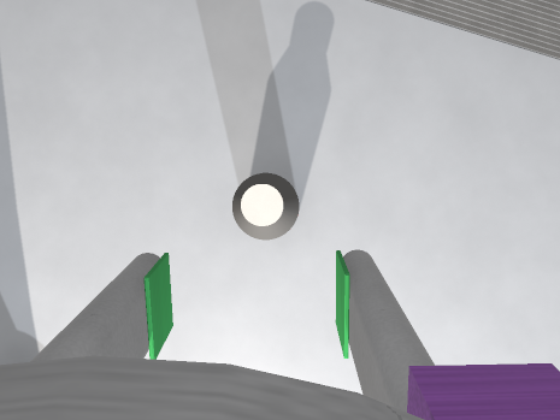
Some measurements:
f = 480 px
Estimate the distance from the camera to point <82, 267>.
1: 0.228 metres
2: 0.988 metres
3: 0.474 metres
4: 0.109 metres
Answer: 3
Could you estimate how far the bottle seen at <265, 206> is from the camera?
1: 1.344 metres
2: 0.337 metres
3: 0.673 metres
Answer: 2
Need depth of point <538, 66> from the camera.
1: 0.125 metres
2: 0.065 metres
3: 0.462 metres
4: 0.240 metres
Answer: 3
